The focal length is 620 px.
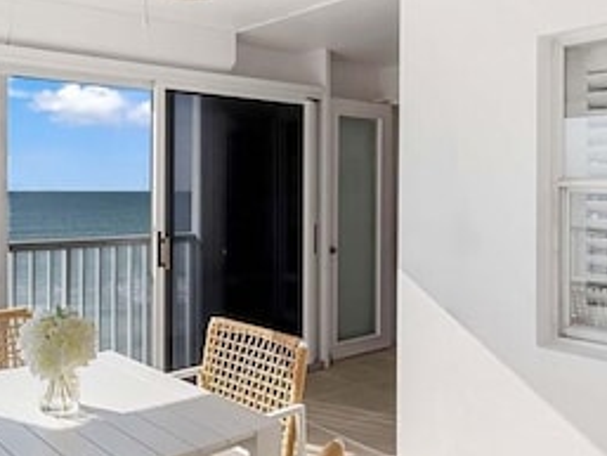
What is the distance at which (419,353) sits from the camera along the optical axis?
3.35m

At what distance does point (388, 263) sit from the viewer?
562cm

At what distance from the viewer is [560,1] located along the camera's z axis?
2.81 metres

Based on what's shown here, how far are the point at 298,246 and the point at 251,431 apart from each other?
116 inches

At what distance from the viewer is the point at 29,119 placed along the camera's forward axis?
312cm

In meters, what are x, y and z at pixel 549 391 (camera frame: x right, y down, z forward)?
(0.93, 0.65, 2.95)

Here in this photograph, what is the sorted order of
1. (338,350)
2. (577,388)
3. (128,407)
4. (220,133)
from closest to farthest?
(128,407) < (577,388) < (220,133) < (338,350)

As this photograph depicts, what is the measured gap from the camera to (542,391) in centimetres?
296

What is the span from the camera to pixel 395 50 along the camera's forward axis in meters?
5.04

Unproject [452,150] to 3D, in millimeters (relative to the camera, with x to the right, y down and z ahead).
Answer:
(642, -377, 3194)

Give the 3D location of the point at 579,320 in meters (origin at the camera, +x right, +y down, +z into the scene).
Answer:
(1.09, 0.37, 3.06)

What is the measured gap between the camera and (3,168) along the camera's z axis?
2.96 meters

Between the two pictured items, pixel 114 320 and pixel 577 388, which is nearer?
pixel 577 388

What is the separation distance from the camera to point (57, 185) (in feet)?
11.5

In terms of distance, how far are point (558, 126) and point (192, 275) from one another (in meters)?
2.22

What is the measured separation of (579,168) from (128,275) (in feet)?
8.88

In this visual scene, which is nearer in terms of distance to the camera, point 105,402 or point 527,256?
point 105,402

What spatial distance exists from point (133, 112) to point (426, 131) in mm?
1677

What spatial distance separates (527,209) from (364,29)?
6.17 ft

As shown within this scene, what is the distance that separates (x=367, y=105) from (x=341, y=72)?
339 millimetres

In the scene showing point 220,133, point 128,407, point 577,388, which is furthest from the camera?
point 220,133

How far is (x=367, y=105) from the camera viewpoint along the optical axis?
5.27 meters
